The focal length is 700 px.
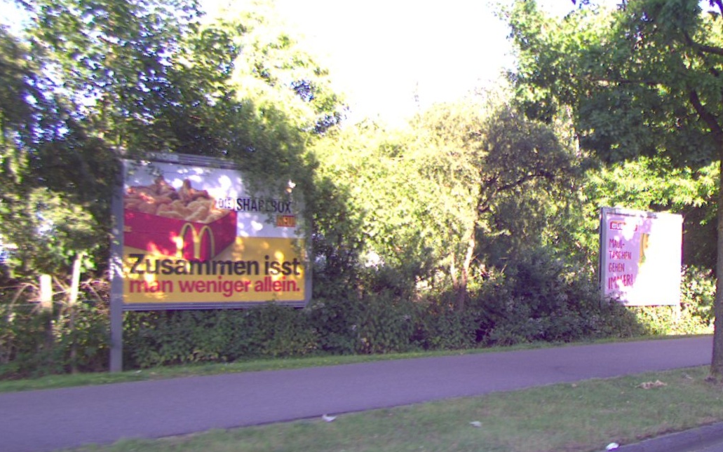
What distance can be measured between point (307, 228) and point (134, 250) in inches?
129

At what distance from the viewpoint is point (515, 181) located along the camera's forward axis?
16.1 meters

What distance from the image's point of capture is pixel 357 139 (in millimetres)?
14108

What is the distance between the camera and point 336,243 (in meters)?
14.4

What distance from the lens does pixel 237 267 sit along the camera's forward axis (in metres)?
14.1

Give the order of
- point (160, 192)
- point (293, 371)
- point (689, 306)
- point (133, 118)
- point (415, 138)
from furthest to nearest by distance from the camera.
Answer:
point (689, 306) → point (415, 138) → point (160, 192) → point (133, 118) → point (293, 371)

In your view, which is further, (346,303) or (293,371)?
(346,303)

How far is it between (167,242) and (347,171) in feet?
12.0

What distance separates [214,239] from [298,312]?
2120 millimetres

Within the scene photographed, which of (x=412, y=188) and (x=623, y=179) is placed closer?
(x=412, y=188)

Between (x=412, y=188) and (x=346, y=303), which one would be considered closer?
(x=412, y=188)

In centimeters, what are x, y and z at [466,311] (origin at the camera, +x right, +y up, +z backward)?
(255, -199, -1658)

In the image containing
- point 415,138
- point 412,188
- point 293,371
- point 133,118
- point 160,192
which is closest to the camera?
point 293,371

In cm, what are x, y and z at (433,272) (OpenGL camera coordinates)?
(181, -113, -1734)

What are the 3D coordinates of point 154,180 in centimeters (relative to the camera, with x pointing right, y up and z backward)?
(-376, 79, -1346)

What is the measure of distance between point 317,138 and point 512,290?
21.8 feet

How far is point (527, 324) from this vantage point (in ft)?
54.7

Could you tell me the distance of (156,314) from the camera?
13.6m

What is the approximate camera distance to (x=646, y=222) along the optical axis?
20.8 meters

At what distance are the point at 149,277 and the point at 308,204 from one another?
3.27 metres

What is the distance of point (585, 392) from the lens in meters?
8.57

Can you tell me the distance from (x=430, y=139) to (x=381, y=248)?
2.82 m

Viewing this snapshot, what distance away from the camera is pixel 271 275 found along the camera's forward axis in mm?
14515
